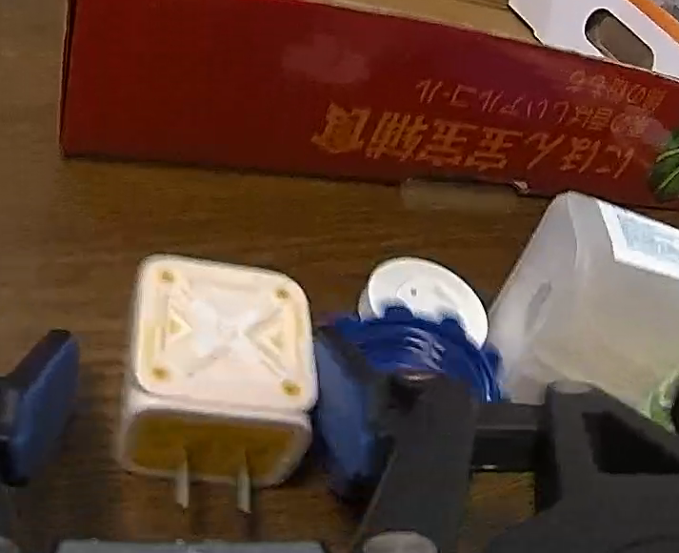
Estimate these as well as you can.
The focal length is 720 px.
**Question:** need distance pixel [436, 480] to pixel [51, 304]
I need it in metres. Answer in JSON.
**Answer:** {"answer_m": 0.14}

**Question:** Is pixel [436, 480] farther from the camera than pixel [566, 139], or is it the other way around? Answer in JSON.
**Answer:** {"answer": "pixel [566, 139]"}

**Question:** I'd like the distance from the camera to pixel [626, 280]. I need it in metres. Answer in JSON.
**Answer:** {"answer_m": 0.17}

